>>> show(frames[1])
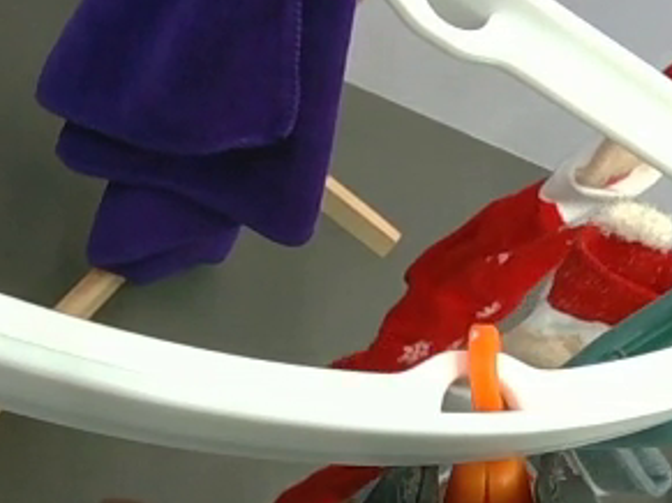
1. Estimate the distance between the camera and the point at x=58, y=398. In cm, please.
9 centimetres or so.
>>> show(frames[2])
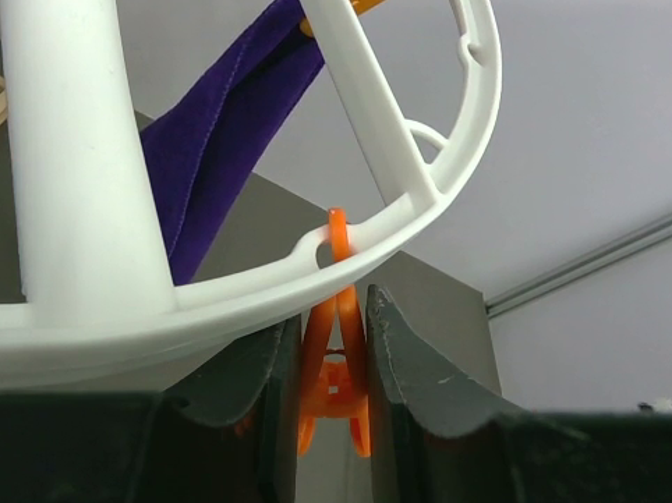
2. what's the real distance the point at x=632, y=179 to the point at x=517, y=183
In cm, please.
Estimated: 17 centimetres.
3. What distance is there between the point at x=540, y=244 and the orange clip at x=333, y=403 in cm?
The distance is about 91 centimetres.
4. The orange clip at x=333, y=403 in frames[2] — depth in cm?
13 centimetres, roughly.
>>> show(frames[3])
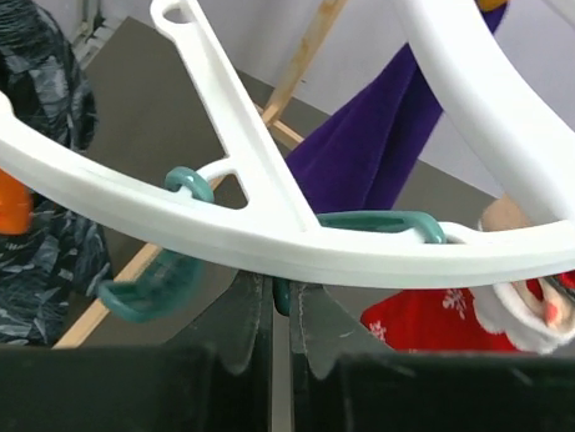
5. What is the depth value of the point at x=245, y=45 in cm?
Around 71 centimetres.
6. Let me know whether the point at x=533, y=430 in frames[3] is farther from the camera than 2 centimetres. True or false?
True.
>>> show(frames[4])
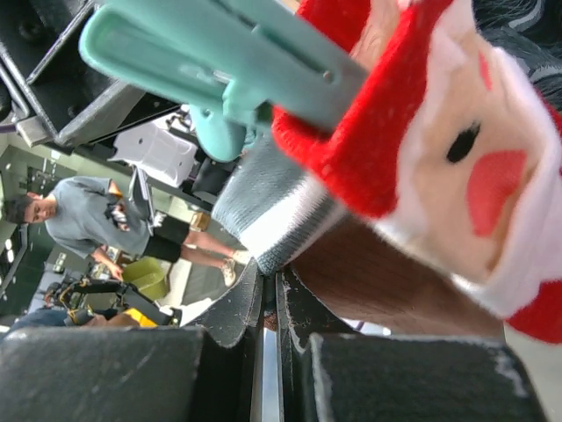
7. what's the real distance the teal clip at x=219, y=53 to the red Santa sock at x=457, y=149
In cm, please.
Just about 5 centimetres.
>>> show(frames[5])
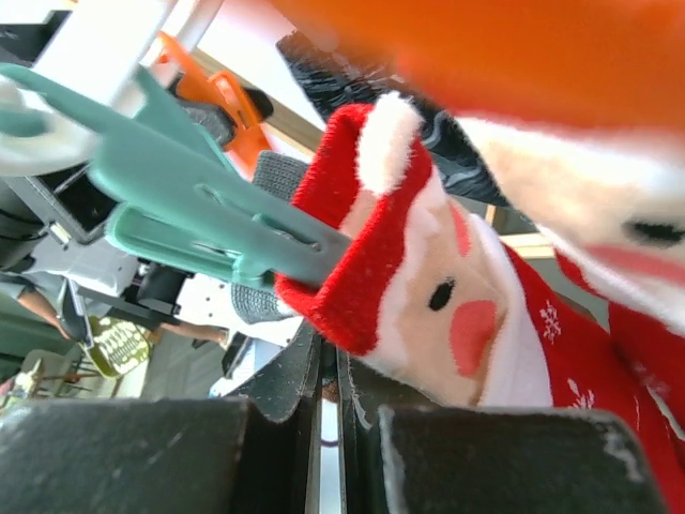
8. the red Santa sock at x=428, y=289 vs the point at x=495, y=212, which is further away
My answer is the point at x=495, y=212.
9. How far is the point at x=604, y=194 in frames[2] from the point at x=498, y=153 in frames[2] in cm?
Close to 21 centimetres.
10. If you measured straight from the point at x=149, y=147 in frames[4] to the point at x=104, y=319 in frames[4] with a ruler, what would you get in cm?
Looks like 66 centimetres.
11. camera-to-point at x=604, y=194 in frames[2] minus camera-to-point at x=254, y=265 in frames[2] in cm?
Around 12 centimetres deeper.
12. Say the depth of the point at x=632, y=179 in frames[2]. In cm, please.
Approximately 82 centimetres.
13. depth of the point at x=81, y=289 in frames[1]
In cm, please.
Its depth is about 58 centimetres.
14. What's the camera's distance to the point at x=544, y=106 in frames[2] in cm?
Somewhere near 70 centimetres.
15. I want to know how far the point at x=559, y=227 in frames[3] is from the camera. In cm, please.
12 centimetres or so.
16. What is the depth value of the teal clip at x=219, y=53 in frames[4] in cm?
That's 6 centimetres.
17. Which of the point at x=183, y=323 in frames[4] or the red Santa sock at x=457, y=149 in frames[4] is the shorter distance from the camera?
Pretty sure it's the red Santa sock at x=457, y=149 in frames[4].
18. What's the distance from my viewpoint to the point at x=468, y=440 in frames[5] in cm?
3 centimetres.
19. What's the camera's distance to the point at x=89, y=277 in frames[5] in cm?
I'd say 42 centimetres.
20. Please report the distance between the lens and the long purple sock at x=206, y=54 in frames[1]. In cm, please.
40 centimetres.
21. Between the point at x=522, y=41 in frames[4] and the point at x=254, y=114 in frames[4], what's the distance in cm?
My estimate is 18 centimetres.
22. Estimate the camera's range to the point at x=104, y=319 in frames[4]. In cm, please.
Roughly 85 centimetres.
